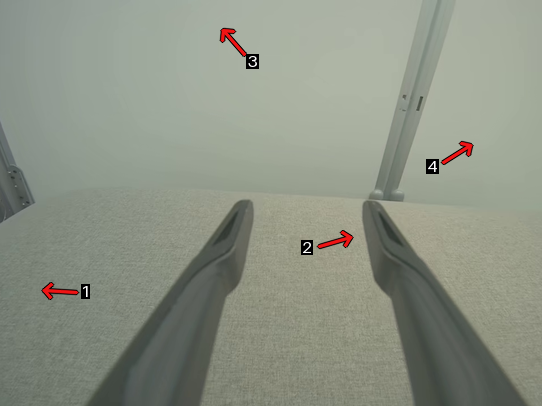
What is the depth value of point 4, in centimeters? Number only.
67.8
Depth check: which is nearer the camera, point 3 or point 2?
point 2
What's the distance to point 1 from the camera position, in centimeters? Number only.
26.8
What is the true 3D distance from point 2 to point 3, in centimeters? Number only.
51.1
